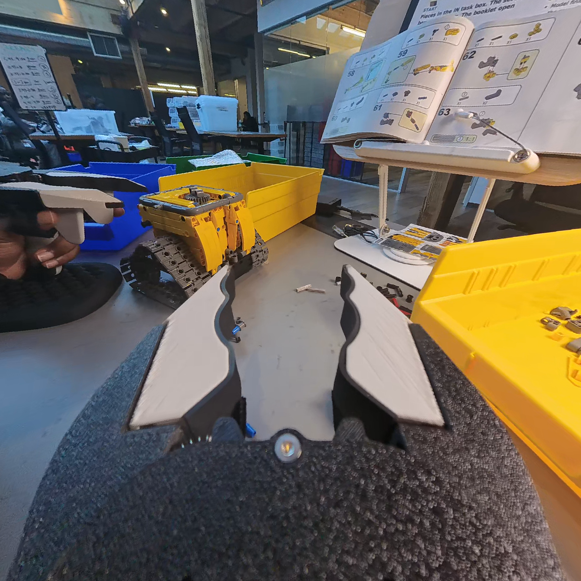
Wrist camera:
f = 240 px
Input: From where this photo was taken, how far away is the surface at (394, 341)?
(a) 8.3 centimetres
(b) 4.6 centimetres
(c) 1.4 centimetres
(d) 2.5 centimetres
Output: a
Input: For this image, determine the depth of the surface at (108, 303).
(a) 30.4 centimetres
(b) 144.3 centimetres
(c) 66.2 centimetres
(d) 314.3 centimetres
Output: a
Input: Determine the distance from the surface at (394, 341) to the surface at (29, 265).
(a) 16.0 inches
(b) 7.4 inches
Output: a
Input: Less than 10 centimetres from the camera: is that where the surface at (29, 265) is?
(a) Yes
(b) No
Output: b
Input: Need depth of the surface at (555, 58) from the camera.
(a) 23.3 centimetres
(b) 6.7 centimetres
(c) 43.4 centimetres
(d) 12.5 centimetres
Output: a
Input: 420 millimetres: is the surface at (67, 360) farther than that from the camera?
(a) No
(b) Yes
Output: a
